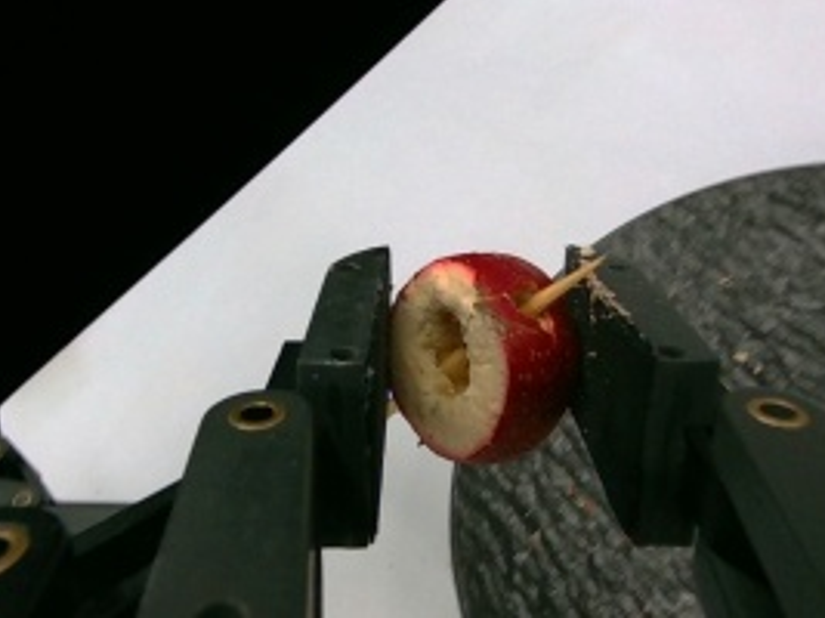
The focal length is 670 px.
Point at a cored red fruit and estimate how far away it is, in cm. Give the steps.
Pixel: (486, 356)
Edges: (483, 254), (483, 461)
Size in the image = 461 - 254 = 207 px
True size ~ 2.9 cm
Depth = focal length * true size / size in the image = 670 * 2.9 / 207 = 9.4 cm
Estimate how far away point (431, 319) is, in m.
0.096
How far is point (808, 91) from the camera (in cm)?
28.1
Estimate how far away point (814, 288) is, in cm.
21.1
